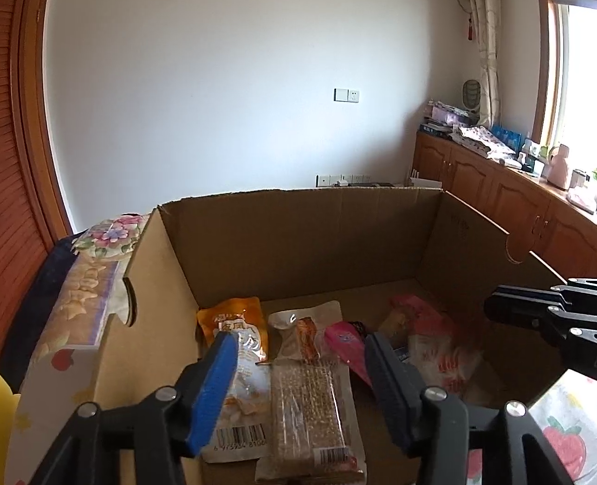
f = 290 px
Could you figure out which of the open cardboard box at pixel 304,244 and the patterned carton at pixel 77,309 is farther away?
patterned carton
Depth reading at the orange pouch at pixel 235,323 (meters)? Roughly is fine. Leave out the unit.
0.25
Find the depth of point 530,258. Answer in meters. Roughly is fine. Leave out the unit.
0.18
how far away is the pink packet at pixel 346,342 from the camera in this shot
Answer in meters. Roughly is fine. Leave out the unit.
0.23
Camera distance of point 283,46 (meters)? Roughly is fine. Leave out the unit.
1.40
